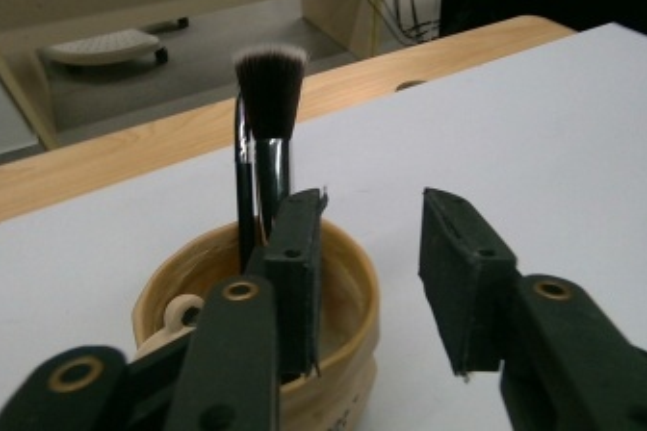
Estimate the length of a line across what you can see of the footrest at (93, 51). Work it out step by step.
True span: about 40.9 cm
Opposite edges: (51, 61), (158, 38)
Span in the image = sqrt((158 - 51)^2 + (61 - 38)^2) = 109 px
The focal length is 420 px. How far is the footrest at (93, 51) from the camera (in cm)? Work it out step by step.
Distance = focal length * true span / span in the image = 420 * 40.9 / 109 = 157.6 cm
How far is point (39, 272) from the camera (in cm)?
23.3
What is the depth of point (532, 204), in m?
0.265
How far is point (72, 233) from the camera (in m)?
0.253
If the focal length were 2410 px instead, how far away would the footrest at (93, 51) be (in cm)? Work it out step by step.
Distance = focal length * true span / span in the image = 2410 * 40.9 / 109 = 904.3 cm
